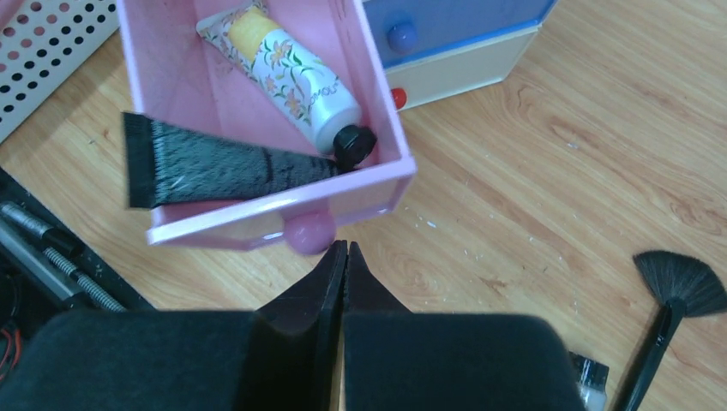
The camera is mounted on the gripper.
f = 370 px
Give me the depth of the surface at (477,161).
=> 34.0 centimeters from the camera.
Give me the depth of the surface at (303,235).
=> 13.9 centimeters from the camera.
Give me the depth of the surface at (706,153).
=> 33.4 centimeters from the camera.
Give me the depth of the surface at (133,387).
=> 3.0 centimeters from the camera.
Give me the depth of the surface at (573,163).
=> 33.6 centimeters from the camera.
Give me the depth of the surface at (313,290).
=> 9.3 centimeters from the camera.
